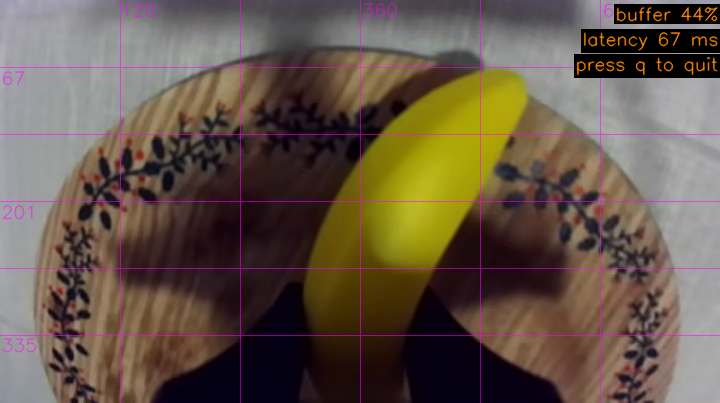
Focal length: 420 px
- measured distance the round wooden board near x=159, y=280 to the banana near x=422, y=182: 109 mm
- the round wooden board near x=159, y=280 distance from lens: 141 mm
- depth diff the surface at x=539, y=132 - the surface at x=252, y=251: -20 mm
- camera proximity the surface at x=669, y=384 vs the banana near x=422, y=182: the banana near x=422, y=182
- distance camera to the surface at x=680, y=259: 144 mm
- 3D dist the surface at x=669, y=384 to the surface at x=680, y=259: 61 mm
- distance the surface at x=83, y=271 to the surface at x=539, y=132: 175 mm
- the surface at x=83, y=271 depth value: 137 mm
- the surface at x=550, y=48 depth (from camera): 123 mm
